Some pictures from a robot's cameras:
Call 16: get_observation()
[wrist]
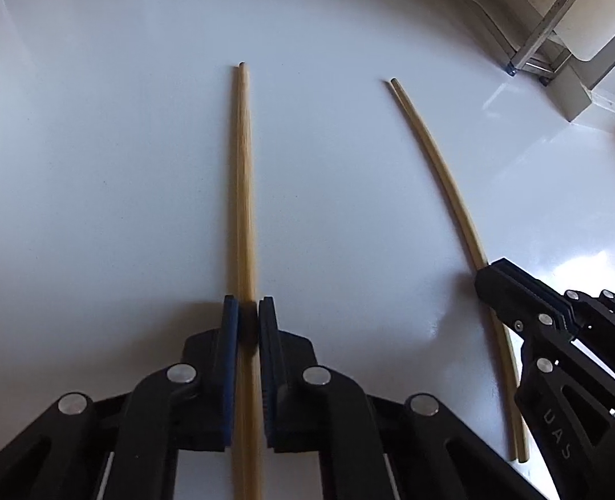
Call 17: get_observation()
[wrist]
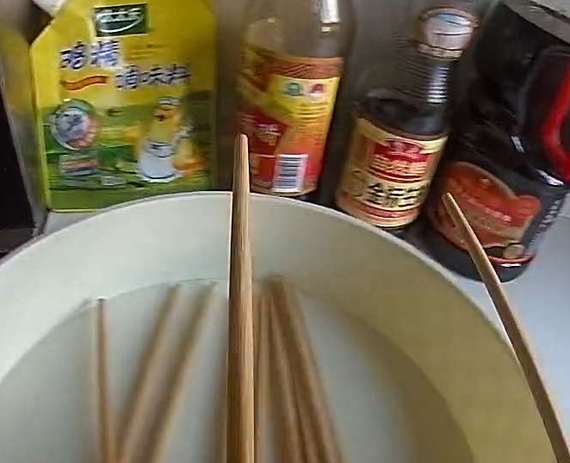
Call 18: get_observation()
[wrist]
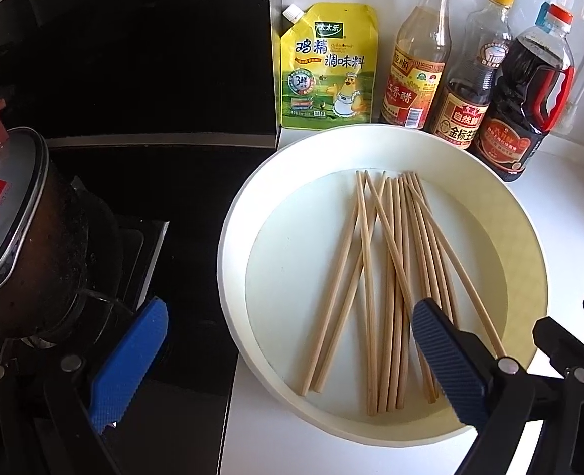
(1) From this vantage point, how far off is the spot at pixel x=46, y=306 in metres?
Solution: ~0.195 meters.
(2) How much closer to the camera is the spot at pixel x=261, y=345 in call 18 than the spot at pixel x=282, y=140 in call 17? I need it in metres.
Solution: 0.083 meters.
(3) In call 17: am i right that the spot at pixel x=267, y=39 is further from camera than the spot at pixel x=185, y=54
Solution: Nope.
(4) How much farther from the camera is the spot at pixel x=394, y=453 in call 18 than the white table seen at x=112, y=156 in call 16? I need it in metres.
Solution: 0.077 meters.
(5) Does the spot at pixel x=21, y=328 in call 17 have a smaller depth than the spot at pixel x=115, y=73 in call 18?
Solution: Yep.
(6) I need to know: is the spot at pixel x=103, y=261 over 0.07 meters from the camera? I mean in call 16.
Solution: Yep.
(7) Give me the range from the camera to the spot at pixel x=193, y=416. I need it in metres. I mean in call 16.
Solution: ~0.070 meters.
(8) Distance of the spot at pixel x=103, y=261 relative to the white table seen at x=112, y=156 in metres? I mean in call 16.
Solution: ~0.049 meters.
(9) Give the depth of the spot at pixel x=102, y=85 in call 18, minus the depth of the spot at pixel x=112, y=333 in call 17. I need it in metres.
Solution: 0.052 meters.
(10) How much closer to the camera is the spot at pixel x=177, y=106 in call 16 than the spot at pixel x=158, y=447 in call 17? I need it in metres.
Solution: 0.074 meters.
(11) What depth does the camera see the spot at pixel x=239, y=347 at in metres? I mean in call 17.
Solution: ~0.141 meters.
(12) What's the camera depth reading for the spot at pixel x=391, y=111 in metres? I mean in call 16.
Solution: ~0.189 meters.
